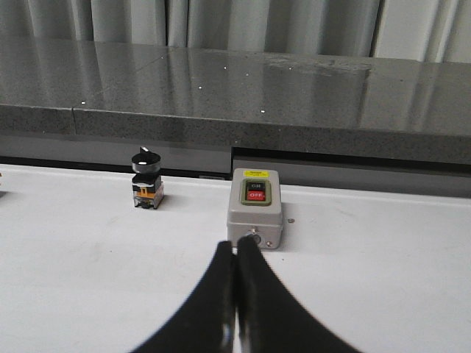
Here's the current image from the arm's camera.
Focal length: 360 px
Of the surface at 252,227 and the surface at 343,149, the surface at 252,227 is lower.
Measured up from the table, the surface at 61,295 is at 0.000 meters.
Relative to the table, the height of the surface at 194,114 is 0.094 meters.
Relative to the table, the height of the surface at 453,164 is 0.049 meters.
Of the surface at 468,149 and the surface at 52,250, the surface at 52,250 is lower.
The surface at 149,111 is 0.094 meters above the table.
